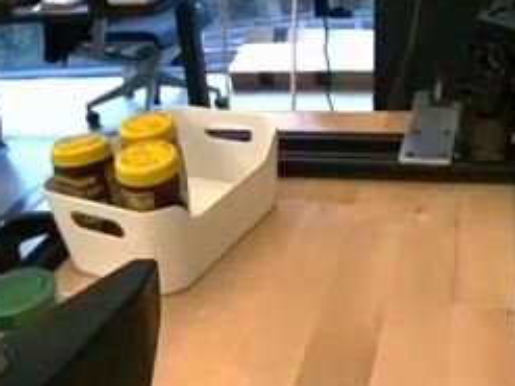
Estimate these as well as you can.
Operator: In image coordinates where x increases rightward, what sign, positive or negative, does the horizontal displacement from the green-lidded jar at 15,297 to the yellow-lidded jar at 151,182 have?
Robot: positive
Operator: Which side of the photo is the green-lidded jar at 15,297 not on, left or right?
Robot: right
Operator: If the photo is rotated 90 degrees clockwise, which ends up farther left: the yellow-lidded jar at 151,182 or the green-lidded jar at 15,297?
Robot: the green-lidded jar
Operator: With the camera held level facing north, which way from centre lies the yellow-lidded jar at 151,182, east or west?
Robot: west
